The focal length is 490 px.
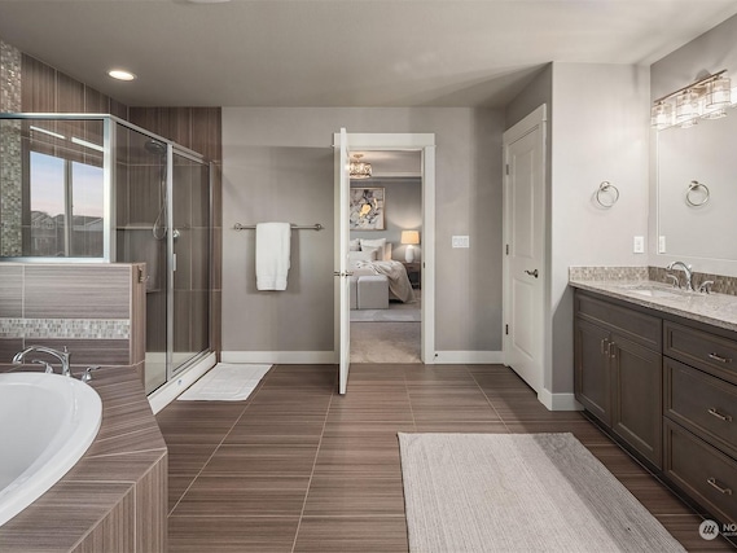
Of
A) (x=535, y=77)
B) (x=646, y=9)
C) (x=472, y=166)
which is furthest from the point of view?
(x=472, y=166)

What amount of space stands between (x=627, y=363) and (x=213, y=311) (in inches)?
135

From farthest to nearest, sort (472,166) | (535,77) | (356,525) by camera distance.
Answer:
(472,166) > (535,77) > (356,525)

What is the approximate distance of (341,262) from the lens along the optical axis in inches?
144

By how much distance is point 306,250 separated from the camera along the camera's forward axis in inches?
177

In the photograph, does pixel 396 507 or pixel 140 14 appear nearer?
pixel 396 507

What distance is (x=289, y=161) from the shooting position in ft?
14.6

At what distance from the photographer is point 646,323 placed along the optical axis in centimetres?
232

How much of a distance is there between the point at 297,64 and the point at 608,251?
2474 mm

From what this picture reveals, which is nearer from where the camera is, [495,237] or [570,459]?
[570,459]

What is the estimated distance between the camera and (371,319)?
675 cm

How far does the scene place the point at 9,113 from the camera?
280 cm

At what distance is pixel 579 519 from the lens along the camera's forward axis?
195 cm

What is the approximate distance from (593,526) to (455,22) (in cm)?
254

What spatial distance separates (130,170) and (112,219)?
1.29 ft

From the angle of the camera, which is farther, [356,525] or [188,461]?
[188,461]

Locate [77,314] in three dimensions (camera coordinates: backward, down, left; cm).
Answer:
(-265, 20, 156)

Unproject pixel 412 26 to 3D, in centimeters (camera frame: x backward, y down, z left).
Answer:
(-273, -141, -25)

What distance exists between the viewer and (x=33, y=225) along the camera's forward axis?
9.21ft

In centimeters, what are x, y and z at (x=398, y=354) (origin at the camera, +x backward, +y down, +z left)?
(-480, 77, -30)

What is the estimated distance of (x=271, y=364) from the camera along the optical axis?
448 cm

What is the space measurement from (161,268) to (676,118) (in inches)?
136

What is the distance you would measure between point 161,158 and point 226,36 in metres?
1.02
